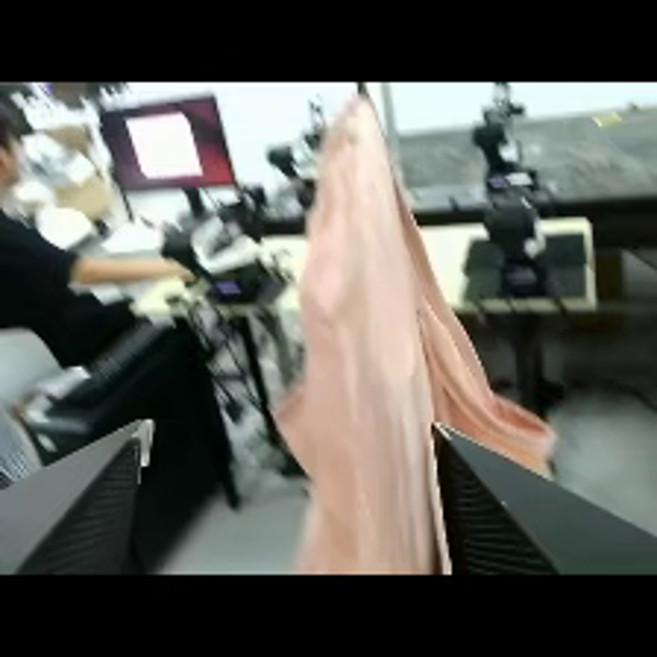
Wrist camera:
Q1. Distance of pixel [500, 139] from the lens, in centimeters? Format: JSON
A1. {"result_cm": 271.9}

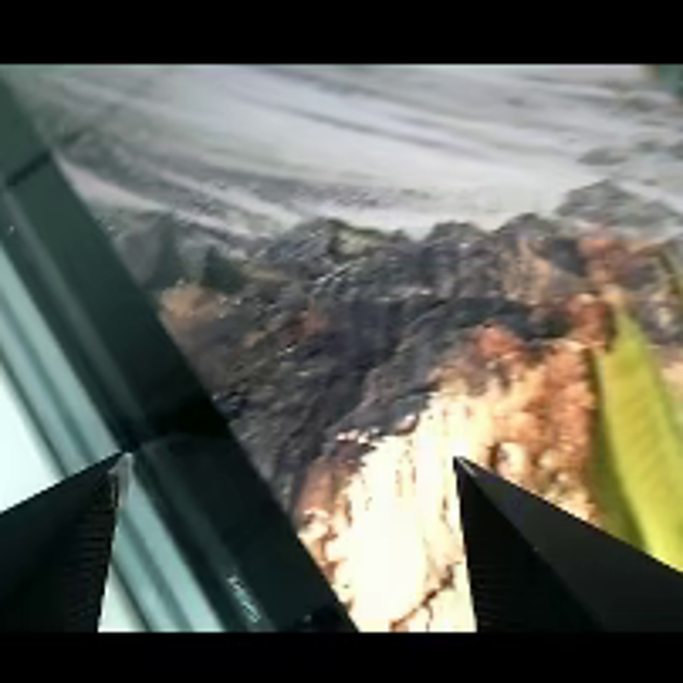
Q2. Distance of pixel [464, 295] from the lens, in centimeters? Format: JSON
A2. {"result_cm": 45.8}

